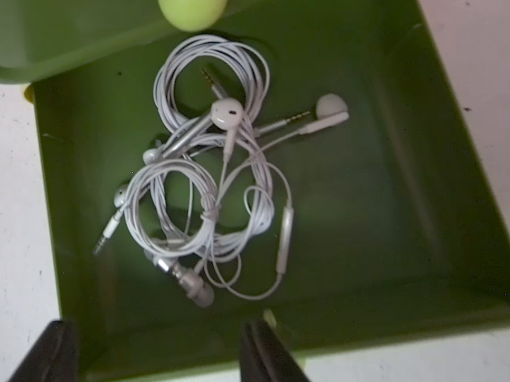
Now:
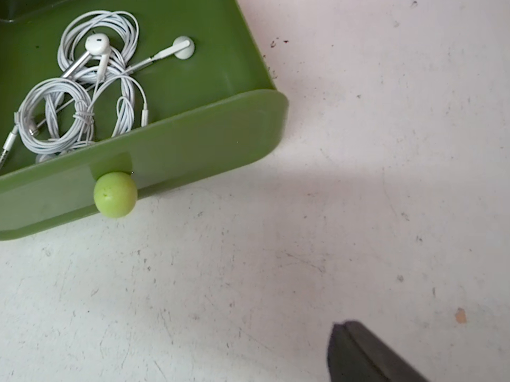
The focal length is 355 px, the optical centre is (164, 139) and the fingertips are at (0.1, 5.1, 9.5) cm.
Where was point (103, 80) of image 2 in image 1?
[232, 163]
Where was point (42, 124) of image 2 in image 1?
[148, 206]
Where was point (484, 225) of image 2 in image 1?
out of view
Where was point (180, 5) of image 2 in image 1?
[325, 37]
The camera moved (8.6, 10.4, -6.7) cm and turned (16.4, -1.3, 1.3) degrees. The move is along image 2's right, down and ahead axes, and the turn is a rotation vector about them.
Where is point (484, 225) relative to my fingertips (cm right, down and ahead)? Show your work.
Same point in image 1: out of view, so can't triangulate
Estimated depth ≈ 18.1 cm
Right of the camera ≈ 16.4 cm
Down from the camera ≈ 4.1 cm
From the fingertips = (right, down, depth) - fingertips = (16.4, 4.1, 18.1) - (0.1, 5.1, 9.5) = (16.3, -1.0, 8.6) cm
Between the fingers? no
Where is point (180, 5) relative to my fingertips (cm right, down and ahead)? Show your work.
Same point in image 1: (325, 37)
Lens distortion: small
Without the rotation = (325, 37) rotated by (-16.4, 1.3, -1.3) degrees = (327, 137)
Disparity in x = 327 - 180 = 147 px
Pixels from centre = 327 - 164 = 163 px
Depth = (focal length · move right - pixels from centre · move ahead) / disparity = (355 · 8.6 - 163 · (-6.7)) / 147 = (3053 - (-1092.1)) / 147 = 4145.1 / 147 = 28.2 cm
Right of the camera ≈ 1.3 cm
Down from the camera ≈ -10.0 cm
From the fingertips = (right, down, depth) - fingertips = (1.3, -10.0, 28.2) - (0.1, 5.1, 9.5) = (1.2, -15.1, 18.7) cm
Between the fingers? no
